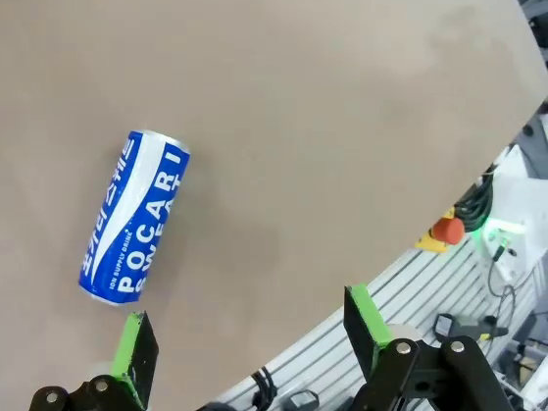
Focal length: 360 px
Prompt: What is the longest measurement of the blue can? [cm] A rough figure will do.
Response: approx. 13cm

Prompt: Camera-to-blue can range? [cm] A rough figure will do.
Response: approx. 26cm

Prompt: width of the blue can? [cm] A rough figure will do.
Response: approx. 5cm

